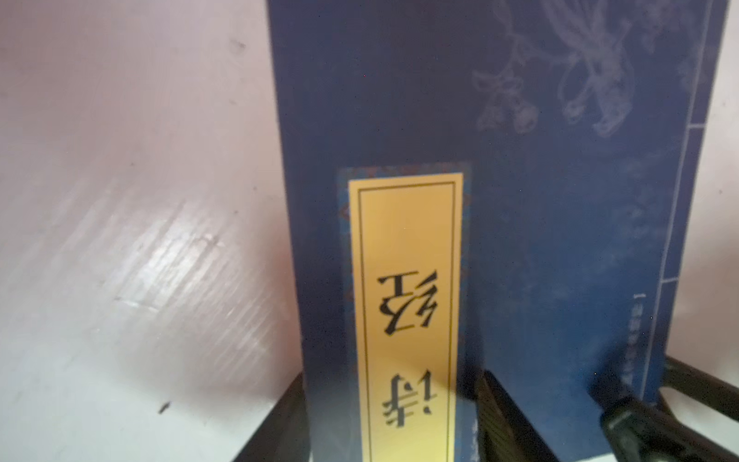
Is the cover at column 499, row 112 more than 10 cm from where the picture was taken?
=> No
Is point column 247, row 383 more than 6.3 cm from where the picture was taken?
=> Yes
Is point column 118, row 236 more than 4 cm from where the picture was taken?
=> Yes
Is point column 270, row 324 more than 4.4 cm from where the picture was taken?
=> Yes
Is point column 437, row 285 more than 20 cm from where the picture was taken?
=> No
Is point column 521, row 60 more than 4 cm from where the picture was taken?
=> Yes
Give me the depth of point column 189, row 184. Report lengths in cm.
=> 7.8
